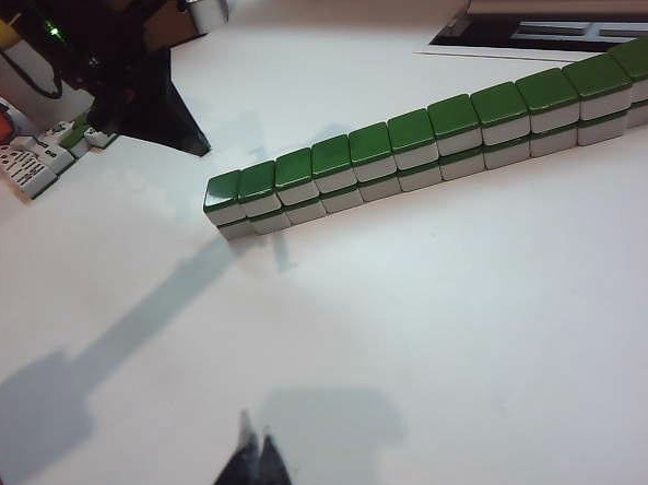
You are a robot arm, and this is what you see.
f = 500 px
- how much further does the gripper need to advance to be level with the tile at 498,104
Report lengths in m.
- around 0.310 m
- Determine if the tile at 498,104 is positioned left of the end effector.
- no
